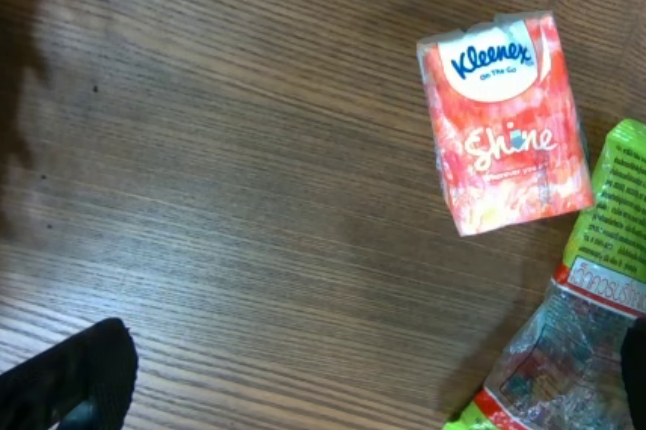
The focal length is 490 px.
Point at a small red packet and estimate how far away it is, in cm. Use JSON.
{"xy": [512, 168], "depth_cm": 18.0}
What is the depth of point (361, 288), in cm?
22.6
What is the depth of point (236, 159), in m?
0.210
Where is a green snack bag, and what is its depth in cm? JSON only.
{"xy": [550, 397], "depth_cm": 21.5}
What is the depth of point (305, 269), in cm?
22.3
